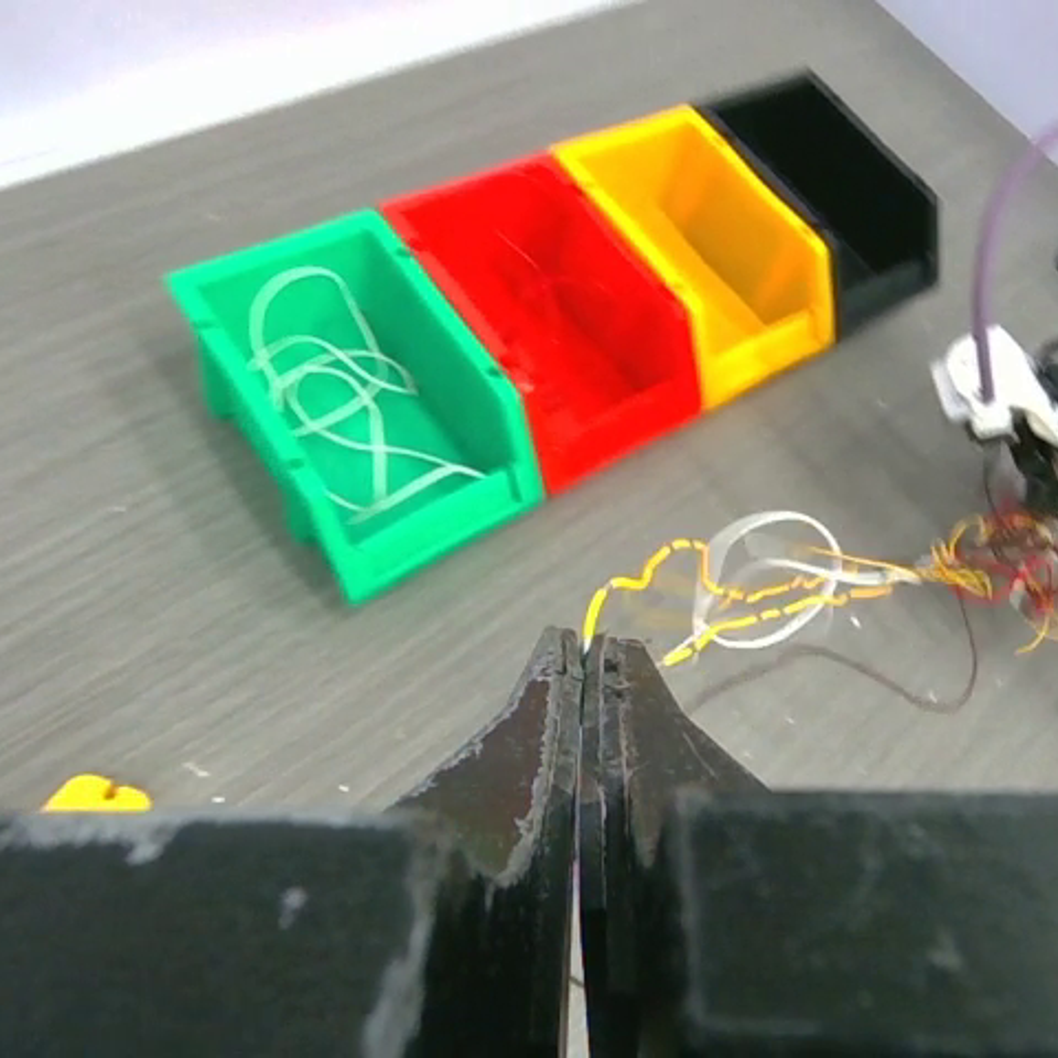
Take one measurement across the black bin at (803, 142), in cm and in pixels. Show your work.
Actual size ≈ 18.2 cm
Opposite edges: (773, 83), (906, 298)
Size in pixels = √((906 − 773)² + (298 − 83)²) = 253 px
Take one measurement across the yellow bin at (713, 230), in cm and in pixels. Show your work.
Actual size ≈ 18.8 cm
Opposite edges: (641, 119), (788, 365)
Size in pixels = √((788 − 641)² + (365 − 119)²) = 287 px
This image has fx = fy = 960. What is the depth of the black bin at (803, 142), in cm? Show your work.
Distance from the camera = focal length × actual size / size in pixels = 960 × 18.2 / 253 = 69.1 cm
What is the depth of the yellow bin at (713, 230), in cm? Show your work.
Distance from the camera = focal length × actual size / size in pixels = 960 × 18.8 / 287 = 62.9 cm
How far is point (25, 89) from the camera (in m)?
0.56
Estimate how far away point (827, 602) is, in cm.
57.7
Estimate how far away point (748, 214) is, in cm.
63.3
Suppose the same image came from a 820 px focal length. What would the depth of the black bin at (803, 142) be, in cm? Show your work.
Distance from the camera = focal length × actual size / size in pixels = 820 × 18.2 / 253 = 59.0 cm
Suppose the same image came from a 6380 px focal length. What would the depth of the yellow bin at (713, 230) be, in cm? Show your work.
Distance from the camera = focal length × actual size / size in pixels = 6380 × 18.8 / 287 = 417.9 cm
